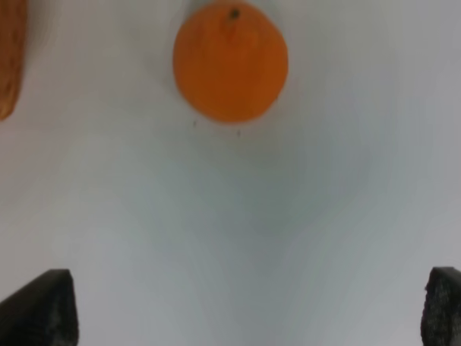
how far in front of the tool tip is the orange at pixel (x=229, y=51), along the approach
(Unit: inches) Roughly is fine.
about 8 in

